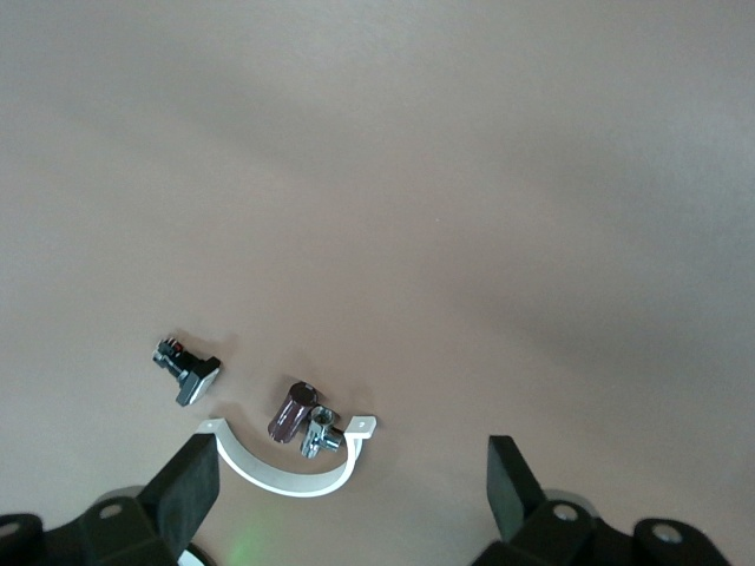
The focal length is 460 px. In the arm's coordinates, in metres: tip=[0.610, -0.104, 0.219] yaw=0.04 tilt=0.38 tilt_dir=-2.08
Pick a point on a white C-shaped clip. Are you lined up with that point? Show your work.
White C-shaped clip: at (276, 480)
Spot straight below the gripper: (425, 253)
Error right in the picture ≈ -0.159 m
Error up in the picture ≈ -0.273 m
Picture right, in the arm's axes = (cos(yaw), sin(yaw)) = (cos(0.04), sin(0.04)) = (0.999, 0.040)
Picture up, in the arm's axes = (-sin(yaw), cos(yaw)) = (-0.040, 0.999)
Move = error right * picture right + error up * picture up = -0.159 * (0.999, 0.040) + (-0.273) * (-0.040, 0.999) = (-0.148, -0.279) m
Goal = tip + move = (0.610, -0.104) + (-0.148, -0.279) = (0.462, -0.383) m
Length of the move = sqrt((-0.148)^2 + (-0.279)^2) = 0.316 m
Lined up (within 0.02 m)? 0.316 >= 0.02, so no
